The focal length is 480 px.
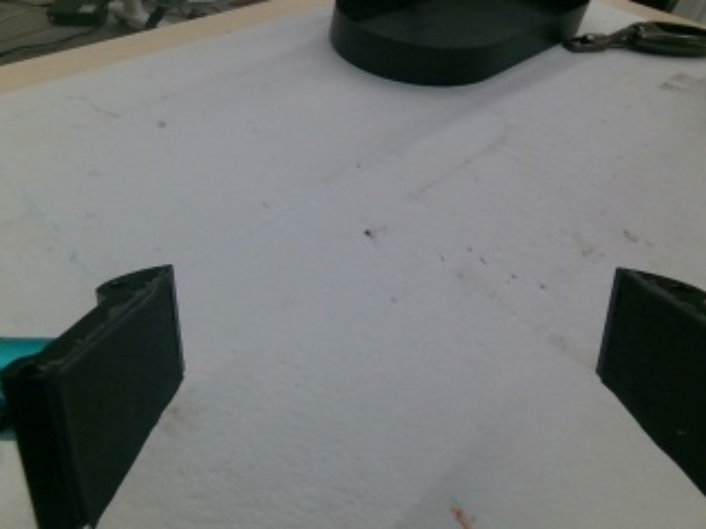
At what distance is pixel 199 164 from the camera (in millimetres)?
274

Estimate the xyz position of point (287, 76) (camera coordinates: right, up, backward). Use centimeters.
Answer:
(-4.9, 14.1, -35.7)

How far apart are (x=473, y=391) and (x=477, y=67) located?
0.271 meters

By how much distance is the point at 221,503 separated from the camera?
0.502 feet

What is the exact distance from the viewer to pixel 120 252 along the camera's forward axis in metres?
0.222

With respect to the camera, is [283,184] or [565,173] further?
[565,173]

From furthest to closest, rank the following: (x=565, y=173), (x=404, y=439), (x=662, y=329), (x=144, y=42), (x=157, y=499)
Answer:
(x=144, y=42) > (x=565, y=173) > (x=404, y=439) > (x=157, y=499) > (x=662, y=329)

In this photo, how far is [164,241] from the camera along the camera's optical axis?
0.229 metres

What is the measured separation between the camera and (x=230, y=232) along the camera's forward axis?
23.8cm

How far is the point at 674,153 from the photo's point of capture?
33.7 centimetres

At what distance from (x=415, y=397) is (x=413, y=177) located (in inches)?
5.65

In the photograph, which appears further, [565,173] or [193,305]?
[565,173]

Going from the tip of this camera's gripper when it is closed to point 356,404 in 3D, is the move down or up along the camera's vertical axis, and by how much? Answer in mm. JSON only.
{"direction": "down", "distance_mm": 46}

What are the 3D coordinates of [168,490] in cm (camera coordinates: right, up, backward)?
(-6.0, -7.4, -15.4)

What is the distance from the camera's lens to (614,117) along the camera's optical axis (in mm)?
364

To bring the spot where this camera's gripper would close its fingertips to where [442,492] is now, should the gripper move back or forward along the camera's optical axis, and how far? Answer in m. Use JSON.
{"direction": "forward", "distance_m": 0.049}

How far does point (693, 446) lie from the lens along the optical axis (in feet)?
0.251

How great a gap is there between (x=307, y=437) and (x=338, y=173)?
15.9 centimetres

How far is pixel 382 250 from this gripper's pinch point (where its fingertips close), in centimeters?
12.7

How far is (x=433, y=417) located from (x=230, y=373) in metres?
0.080

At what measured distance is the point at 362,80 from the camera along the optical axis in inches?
14.35

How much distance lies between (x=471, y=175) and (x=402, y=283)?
4.05 inches

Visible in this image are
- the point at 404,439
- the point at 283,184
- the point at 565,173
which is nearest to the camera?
the point at 404,439

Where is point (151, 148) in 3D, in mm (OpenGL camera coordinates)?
(-119, 68, -279)

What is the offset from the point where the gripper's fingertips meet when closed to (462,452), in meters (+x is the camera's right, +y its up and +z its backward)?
(0.032, -0.061, -0.059)

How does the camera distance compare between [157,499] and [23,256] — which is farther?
[23,256]

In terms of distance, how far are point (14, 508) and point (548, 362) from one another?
19.8 centimetres
